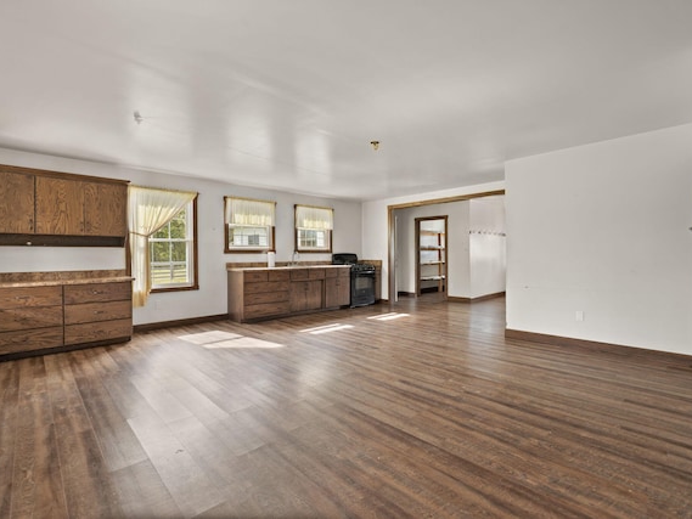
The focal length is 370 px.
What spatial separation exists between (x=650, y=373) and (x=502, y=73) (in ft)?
9.96

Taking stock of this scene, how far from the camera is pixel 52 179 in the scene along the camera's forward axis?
4.56 m

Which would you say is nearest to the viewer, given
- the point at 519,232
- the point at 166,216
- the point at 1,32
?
the point at 1,32

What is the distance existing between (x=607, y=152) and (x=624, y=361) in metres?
2.29

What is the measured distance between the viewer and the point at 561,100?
3.02 m

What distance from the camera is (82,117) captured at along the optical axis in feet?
11.3

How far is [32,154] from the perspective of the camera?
4.63m

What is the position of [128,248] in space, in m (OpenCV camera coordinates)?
(-3.12, -0.16, 5.38)

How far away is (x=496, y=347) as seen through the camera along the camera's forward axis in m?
4.42

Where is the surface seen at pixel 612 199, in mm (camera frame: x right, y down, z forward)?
(2971, -663, 4027)

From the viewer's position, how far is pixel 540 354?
4.08 metres

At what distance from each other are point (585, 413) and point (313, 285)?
16.9 ft

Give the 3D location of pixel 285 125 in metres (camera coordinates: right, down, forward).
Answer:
(-0.59, -1.31, 3.61)

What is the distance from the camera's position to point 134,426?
248 cm

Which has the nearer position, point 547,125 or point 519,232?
point 547,125

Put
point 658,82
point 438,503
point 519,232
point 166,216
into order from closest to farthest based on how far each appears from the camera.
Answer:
point 438,503 < point 658,82 < point 519,232 < point 166,216

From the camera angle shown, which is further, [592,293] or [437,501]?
[592,293]

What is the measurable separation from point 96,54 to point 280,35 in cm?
121

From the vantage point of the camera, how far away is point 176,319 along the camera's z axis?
19.3 ft

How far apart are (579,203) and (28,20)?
504 centimetres

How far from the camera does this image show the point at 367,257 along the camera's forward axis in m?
8.66

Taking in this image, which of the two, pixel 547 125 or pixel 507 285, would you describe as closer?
pixel 547 125

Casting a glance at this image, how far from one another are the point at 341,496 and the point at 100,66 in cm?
301
